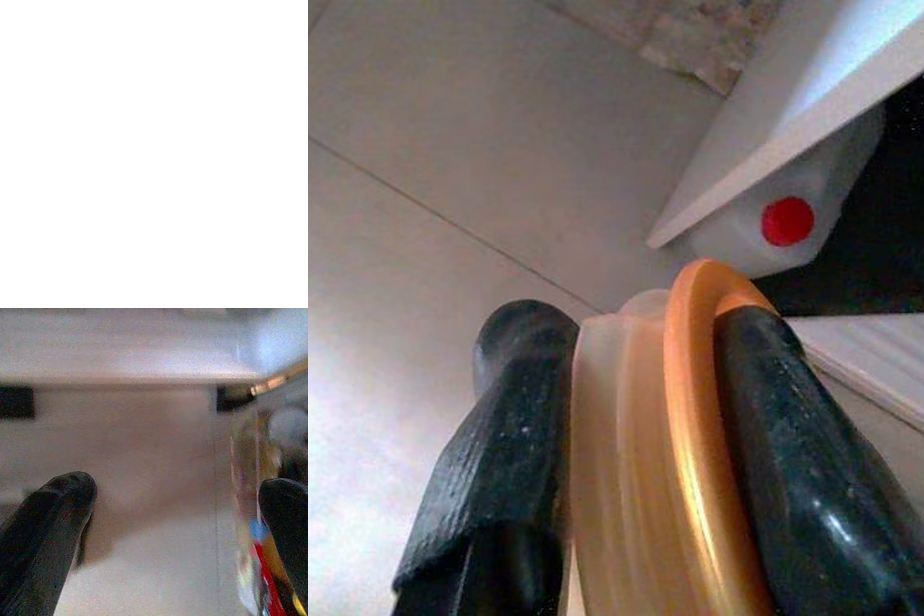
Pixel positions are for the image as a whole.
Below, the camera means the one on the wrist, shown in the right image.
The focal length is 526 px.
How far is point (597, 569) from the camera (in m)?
0.069
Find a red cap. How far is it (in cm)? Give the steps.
Position in the image: (784, 223)
Edges: (761, 221), (814, 221)
Size in pixels = 814 - 761 = 53 px
Real size ≈ 4.6 cm
Distance from the camera = focal length * real size / size in pixels = 526 * 4.6 / 53 = 45.7 cm
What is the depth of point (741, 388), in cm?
7.3
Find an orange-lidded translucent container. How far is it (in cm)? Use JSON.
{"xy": [646, 438], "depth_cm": 7.5}
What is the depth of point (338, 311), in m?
0.637
